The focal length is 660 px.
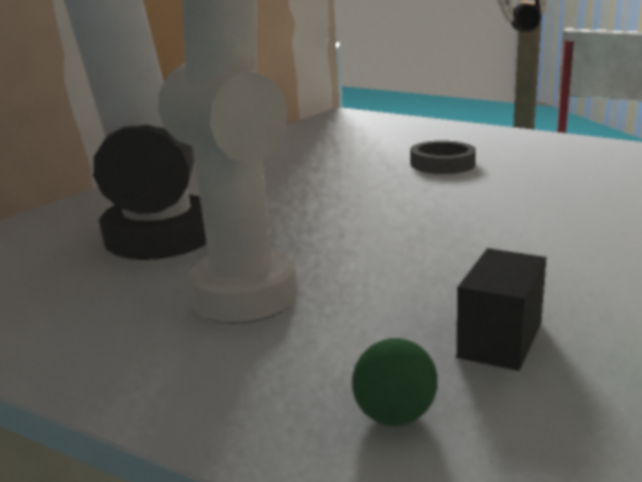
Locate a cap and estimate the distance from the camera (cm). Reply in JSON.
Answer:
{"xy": [526, 18], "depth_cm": 70.9}

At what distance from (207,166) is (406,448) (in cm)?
27.0

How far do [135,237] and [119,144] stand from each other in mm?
92

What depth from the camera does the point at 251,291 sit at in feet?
1.846

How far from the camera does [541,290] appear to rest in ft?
1.675

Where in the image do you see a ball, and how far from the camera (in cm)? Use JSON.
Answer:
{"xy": [394, 381], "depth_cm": 40.4}

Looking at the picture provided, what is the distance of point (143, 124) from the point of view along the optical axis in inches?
26.87

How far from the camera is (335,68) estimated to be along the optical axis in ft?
4.431

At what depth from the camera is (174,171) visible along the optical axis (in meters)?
0.687

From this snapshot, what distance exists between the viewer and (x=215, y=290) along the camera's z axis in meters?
0.566

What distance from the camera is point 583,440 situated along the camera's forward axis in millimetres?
400

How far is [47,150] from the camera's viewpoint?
883 millimetres

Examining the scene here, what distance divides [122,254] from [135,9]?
238 millimetres

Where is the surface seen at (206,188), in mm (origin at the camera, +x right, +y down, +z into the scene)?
(-89, -42, 554)

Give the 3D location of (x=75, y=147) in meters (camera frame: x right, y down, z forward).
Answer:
(-0.305, -0.118, 0.913)
